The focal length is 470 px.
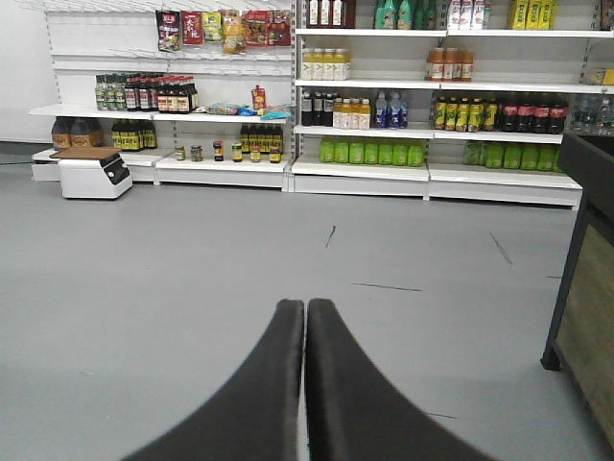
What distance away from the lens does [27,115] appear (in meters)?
3.703

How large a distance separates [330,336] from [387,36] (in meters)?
3.217

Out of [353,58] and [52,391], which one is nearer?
[52,391]

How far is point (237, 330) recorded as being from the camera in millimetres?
1695

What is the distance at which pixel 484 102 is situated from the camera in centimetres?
294.2

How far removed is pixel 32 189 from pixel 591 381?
320.5 centimetres

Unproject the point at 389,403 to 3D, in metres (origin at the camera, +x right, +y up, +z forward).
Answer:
(0.013, -0.029, 0.073)

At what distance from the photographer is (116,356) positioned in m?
1.559

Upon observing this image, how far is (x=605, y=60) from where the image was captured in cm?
292.0

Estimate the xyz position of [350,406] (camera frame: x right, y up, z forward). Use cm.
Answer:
(0.7, -2.9, 7.2)

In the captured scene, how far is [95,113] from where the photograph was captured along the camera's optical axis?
3.236m

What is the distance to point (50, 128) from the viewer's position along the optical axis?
3723mm

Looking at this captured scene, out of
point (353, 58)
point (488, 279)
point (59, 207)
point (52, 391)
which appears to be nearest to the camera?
point (52, 391)

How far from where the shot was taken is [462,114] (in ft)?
9.569

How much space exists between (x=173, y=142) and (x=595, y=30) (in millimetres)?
2856

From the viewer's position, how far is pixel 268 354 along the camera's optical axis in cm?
8.9

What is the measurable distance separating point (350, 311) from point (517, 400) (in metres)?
0.637

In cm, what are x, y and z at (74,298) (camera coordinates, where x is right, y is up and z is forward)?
(-90.0, -32.5, 188.8)

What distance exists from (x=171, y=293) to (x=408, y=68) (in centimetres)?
213.2

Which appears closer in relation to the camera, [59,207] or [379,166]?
[59,207]

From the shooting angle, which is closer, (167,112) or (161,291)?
(161,291)

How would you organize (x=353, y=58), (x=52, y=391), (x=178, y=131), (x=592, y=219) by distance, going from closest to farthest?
(x=592, y=219), (x=52, y=391), (x=353, y=58), (x=178, y=131)

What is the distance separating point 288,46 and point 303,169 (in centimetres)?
83.3
